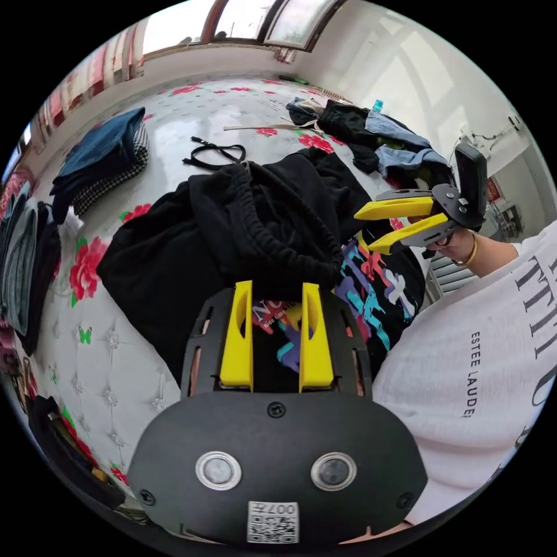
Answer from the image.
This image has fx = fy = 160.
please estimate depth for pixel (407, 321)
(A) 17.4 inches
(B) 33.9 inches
(A)
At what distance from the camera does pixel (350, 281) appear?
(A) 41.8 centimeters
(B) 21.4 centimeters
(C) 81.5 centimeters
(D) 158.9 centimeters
(A)
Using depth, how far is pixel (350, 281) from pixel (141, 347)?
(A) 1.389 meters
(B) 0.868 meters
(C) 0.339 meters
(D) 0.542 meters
(D)
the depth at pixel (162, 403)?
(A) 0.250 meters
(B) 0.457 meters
(A)
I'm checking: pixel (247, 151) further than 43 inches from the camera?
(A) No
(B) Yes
(A)
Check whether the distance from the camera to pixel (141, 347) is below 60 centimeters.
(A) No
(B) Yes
(B)
